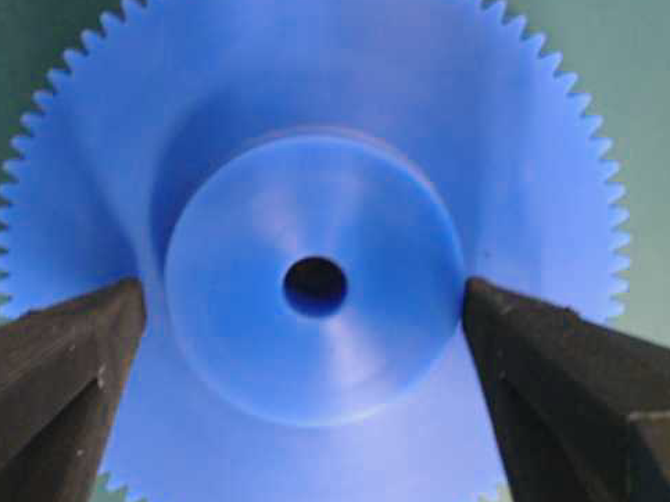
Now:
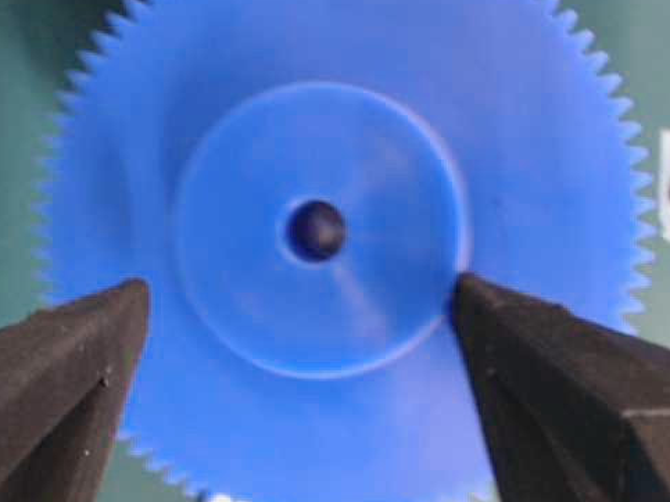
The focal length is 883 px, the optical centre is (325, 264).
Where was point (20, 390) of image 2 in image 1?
on the gripper
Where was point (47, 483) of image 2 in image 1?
on the gripper
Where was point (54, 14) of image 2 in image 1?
out of view
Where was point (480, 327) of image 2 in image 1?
on the gripper
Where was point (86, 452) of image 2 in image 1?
on the gripper
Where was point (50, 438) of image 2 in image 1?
on the gripper
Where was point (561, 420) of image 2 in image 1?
on the gripper
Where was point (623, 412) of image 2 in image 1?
on the gripper
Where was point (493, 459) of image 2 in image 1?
on the gripper
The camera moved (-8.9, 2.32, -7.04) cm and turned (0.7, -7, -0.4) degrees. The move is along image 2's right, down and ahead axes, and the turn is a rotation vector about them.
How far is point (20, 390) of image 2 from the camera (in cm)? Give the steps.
Match in image 1: it moves with the camera, so can't triangulate
Depth ≈ 11.0 cm
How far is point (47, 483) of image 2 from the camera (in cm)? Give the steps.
Match in image 1: it moves with the camera, so can't triangulate
Depth ≈ 13.1 cm
